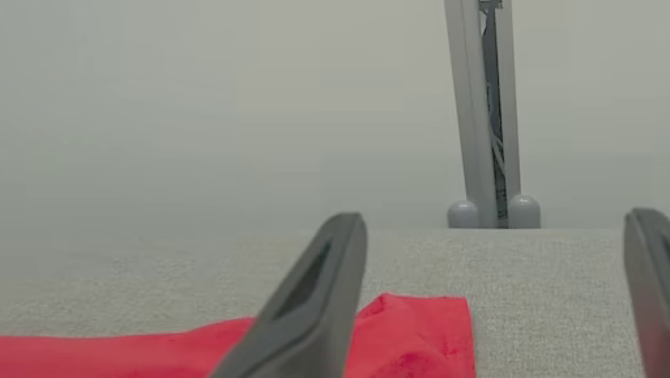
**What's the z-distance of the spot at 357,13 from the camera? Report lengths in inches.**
roughly 28.2 in

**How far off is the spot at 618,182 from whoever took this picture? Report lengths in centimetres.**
roughly 71.1 cm

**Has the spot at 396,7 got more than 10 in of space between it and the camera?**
yes

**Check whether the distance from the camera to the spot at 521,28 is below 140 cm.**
yes

